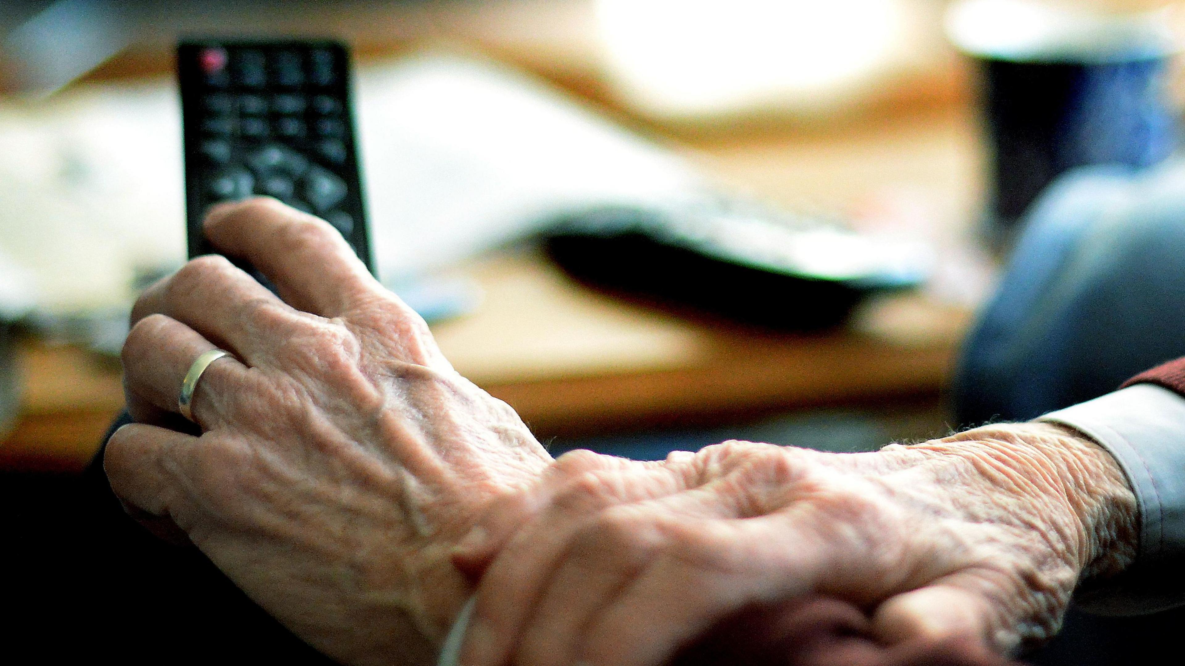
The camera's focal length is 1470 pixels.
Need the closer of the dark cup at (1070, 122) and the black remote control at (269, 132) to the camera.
black remote control

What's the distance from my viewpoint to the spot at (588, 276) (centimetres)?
64.2

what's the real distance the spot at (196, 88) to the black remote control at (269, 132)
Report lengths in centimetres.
2.6

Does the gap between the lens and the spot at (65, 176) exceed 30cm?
Yes

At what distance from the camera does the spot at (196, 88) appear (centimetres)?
46.0

